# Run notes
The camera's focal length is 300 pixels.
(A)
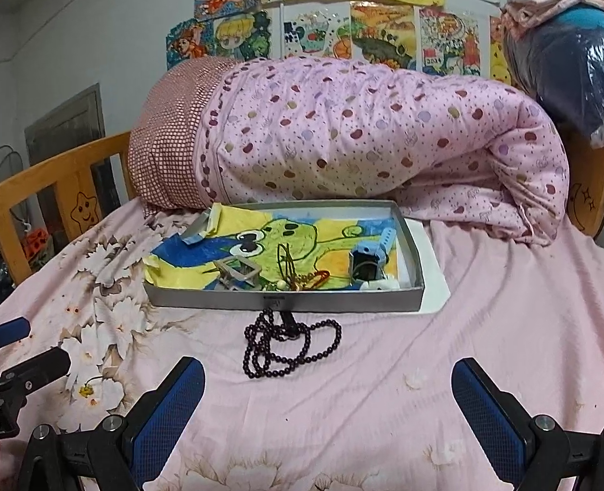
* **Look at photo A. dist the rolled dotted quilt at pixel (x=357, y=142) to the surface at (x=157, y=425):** 443 millimeters
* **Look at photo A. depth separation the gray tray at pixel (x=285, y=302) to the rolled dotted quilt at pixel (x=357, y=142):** 115 millimeters
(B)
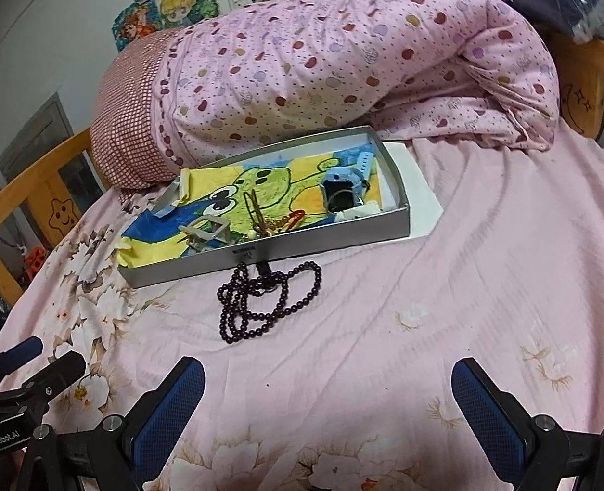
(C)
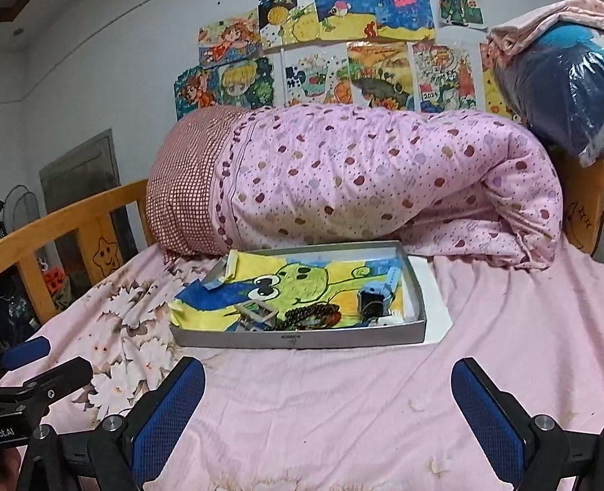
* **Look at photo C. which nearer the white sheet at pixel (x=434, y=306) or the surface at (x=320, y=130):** the white sheet at pixel (x=434, y=306)
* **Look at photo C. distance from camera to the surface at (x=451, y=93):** 1024 millimeters
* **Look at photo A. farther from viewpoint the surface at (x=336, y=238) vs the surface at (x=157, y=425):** the surface at (x=336, y=238)
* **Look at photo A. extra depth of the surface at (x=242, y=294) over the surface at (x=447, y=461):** 171 millimeters
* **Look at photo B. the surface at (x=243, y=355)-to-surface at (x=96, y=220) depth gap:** 327 millimeters
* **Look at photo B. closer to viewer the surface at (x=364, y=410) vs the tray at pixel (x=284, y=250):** the surface at (x=364, y=410)
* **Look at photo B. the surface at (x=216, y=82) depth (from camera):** 430 millimeters
